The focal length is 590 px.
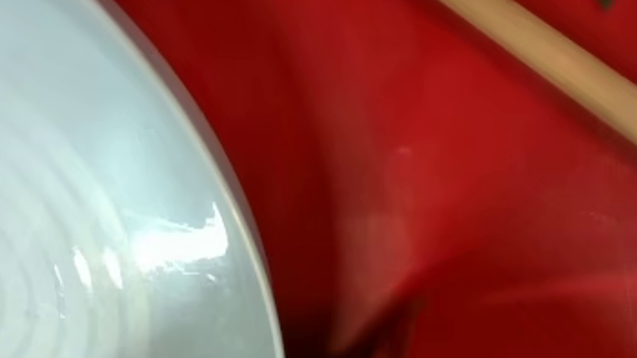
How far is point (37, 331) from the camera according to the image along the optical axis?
0.141 meters

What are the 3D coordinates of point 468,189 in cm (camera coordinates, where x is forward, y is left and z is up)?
(10.8, -2.8, -0.2)

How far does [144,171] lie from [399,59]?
0.052m

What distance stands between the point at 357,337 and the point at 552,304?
41mm

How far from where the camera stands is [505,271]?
0.112m

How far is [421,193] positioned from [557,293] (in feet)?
0.111

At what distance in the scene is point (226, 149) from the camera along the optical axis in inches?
4.57

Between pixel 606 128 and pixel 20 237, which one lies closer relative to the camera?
pixel 606 128

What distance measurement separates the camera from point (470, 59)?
9.8 centimetres

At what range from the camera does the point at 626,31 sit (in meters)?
0.090

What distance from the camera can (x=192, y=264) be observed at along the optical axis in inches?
4.79

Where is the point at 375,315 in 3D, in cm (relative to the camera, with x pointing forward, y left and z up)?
(12.2, -1.2, -2.9)

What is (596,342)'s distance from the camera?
0.113 metres

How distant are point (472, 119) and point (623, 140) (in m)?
0.026

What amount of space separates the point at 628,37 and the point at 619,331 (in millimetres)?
59

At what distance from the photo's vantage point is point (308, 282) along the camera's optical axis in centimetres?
12.4

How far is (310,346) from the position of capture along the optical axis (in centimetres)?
12.9

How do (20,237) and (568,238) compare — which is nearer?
(568,238)

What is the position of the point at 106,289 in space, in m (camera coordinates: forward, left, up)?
(0.130, 0.045, -0.024)

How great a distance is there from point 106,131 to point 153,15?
0.023 m
